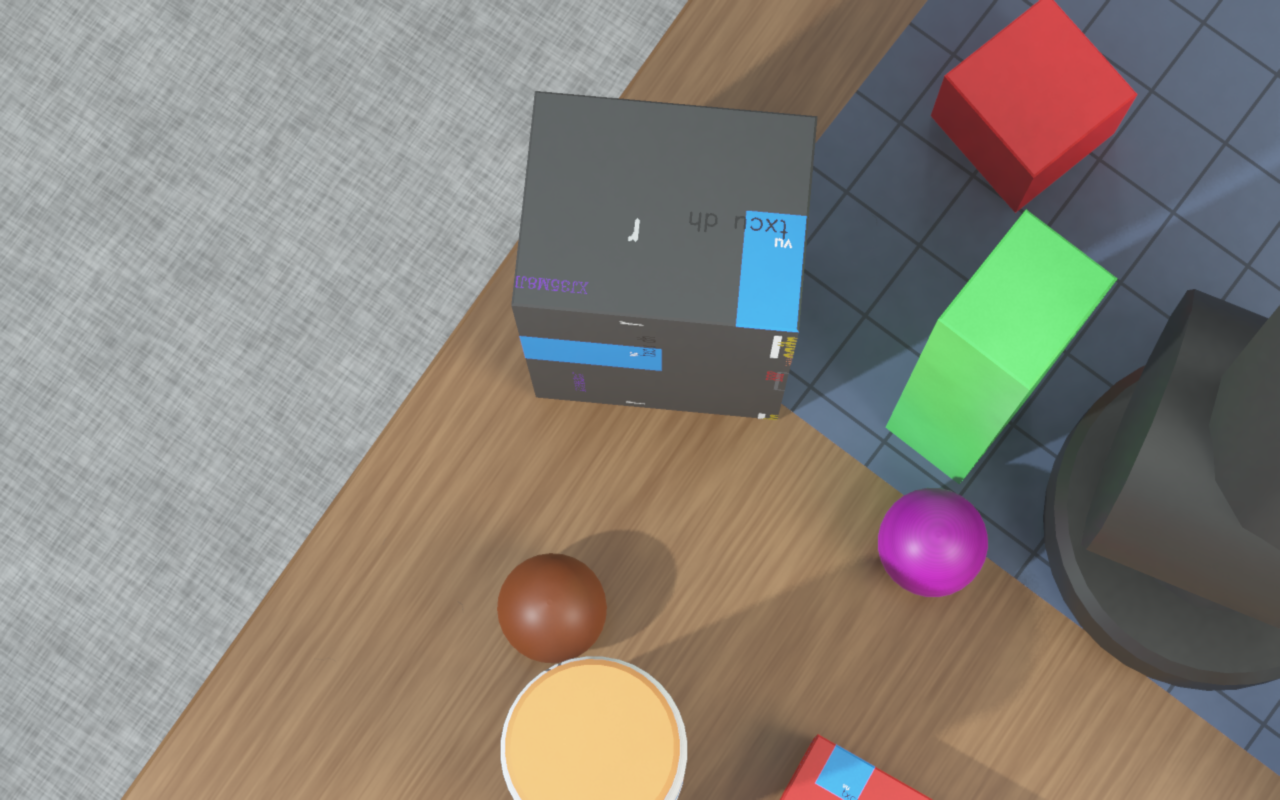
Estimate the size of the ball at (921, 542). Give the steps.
Actual span ~ 3.9 cm
Endpoints: (878, 542), (987, 542)
Span in the image = 987 - 878 = 109 px
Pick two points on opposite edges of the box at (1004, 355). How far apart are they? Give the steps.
Actual span ~ 3.6 cm
Endpoints: (945, 310), (1039, 382)
Span in the image = sqrt((1039 - 945)**2 + (382 - 310)**2) = 118 px
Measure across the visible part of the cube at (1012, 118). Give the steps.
Actual span ~ 6.4 cm
Endpoints: (968, 157), (1095, 47)
Span in the image = sqrt((1095 - 968)**2 + (157 - 47)**2) = 168 px
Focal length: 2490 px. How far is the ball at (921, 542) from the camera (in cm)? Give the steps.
Distance from the camera = focal length * actual span / span in the image = 2490 * 3.9 / 109 = 89.1 cm
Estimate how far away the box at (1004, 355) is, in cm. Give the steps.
Distance from the camera = focal length * actual span / span in the image = 2490 * 3.6 / 118 = 76.0 cm
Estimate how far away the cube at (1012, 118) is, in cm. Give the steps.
Distance from the camera = focal length * actual span / span in the image = 2490 * 6.4 / 168 = 94.9 cm
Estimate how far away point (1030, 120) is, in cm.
90.5
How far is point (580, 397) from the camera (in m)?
0.929
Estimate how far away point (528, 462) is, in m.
0.934
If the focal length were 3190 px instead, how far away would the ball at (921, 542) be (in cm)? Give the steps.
Distance from the camera = focal length * actual span / span in the image = 3190 * 3.9 / 109 = 114.1 cm
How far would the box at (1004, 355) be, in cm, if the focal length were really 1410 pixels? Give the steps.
Distance from the camera = focal length * actual span / span in the image = 1410 * 3.6 / 118 = 43.0 cm
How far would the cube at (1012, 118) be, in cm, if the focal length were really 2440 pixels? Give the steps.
Distance from the camera = focal length * actual span / span in the image = 2440 * 6.4 / 168 = 93.0 cm
